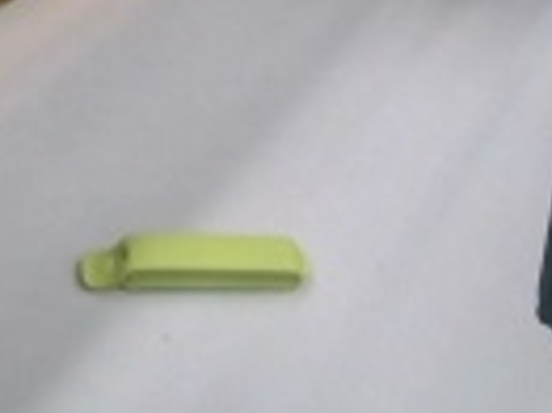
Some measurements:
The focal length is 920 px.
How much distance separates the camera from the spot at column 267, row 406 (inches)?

10.2 in

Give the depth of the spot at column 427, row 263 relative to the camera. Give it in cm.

30.2 cm

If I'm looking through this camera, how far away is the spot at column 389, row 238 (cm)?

30.6 cm

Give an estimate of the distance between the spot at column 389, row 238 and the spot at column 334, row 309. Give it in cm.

3.6 cm

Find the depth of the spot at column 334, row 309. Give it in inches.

11.2 in

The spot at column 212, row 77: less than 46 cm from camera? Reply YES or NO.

YES

